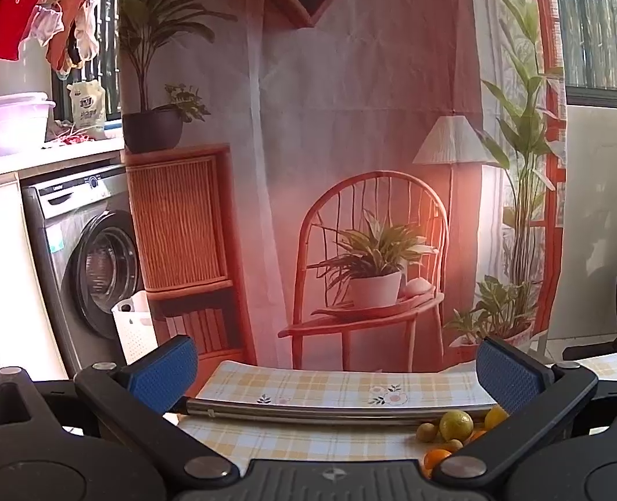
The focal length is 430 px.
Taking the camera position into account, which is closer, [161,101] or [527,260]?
[161,101]

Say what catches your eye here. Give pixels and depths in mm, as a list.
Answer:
- fruit (454, 425): 526 mm
- printed backdrop cloth (344, 105): 900 mm
- washing machine (94, 262): 1421 mm

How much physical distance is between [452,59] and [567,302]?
1132mm

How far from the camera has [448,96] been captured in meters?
0.975

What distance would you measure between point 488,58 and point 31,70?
197.6 centimetres

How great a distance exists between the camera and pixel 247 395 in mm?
701

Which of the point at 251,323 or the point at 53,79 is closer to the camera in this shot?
the point at 251,323

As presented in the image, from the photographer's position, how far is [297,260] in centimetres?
96.3

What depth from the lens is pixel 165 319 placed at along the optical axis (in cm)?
89.3

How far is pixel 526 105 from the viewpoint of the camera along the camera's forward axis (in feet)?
3.507

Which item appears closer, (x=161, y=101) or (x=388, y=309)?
(x=161, y=101)

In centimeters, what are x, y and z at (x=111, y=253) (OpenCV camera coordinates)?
(-74.8, 1.7, 152.9)

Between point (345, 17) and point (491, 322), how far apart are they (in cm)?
94.8

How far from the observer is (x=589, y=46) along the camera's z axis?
1410 mm

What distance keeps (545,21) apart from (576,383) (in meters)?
1.354

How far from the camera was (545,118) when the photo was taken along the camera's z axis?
1107 millimetres

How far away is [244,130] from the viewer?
846 mm

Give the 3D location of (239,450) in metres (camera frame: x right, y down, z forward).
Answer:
(-0.101, 0.283, 0.565)
